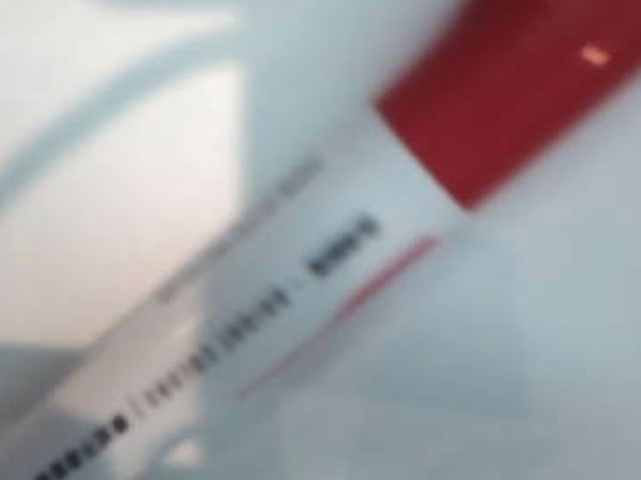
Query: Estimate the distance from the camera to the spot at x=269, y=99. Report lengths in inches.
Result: About 3.6 in.
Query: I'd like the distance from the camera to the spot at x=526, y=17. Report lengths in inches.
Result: About 3.1 in.
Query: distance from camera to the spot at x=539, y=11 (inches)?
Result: About 3.1 in.
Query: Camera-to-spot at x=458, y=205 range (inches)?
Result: About 3.3 in.
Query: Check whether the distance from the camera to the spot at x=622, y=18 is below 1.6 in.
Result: No.
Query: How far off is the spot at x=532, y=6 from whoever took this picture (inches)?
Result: About 3.1 in.
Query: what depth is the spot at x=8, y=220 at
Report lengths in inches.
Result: About 3.8 in.
